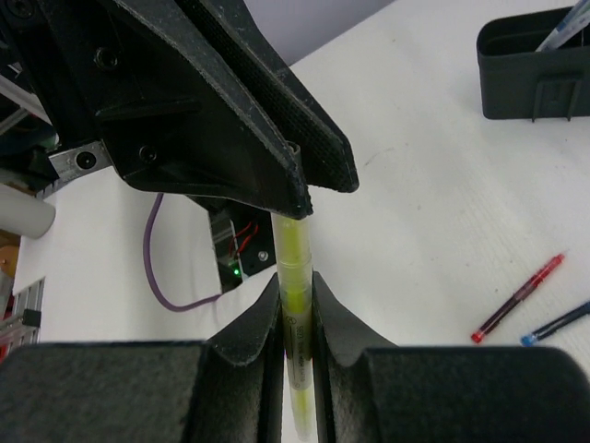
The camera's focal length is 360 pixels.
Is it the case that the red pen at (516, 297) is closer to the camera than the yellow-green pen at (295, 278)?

no

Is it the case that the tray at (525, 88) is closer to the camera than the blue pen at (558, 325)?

no

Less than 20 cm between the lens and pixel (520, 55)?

no

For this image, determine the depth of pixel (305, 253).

10.0 cm

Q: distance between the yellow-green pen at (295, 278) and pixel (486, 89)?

38.5 cm

